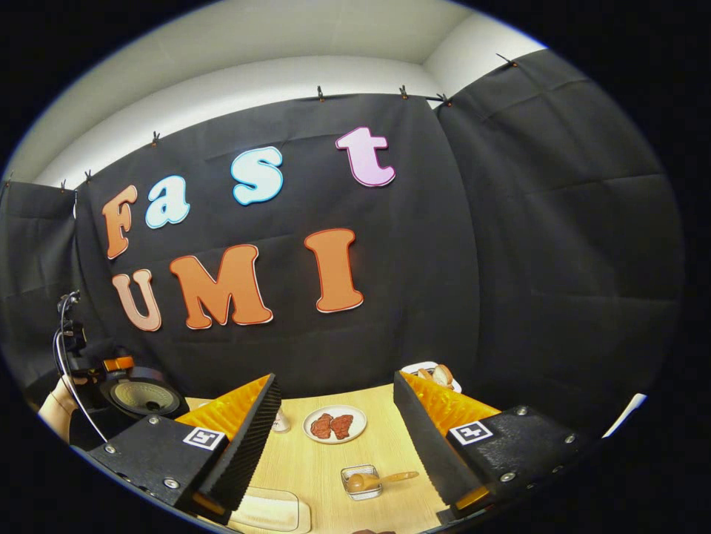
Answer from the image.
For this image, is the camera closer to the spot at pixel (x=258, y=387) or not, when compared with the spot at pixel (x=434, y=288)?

yep

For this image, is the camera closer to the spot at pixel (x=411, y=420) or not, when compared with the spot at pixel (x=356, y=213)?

yep

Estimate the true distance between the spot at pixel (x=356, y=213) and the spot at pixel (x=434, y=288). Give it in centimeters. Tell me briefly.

About 41.0 centimeters apart.

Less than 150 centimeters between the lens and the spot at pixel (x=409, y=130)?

yep

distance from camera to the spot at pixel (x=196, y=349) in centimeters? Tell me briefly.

Approximately 74.2 centimeters.

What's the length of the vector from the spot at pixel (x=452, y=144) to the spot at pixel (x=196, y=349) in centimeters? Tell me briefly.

Looks like 141.7 centimeters.

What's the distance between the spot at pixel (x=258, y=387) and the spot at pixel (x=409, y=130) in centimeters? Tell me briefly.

Looks like 98.3 centimeters.

